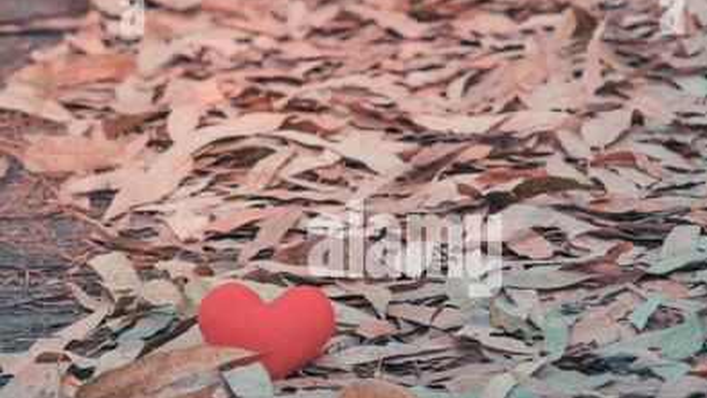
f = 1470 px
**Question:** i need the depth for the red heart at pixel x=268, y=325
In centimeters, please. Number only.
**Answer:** 99.9

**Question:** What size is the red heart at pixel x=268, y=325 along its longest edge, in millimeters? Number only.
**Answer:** 94

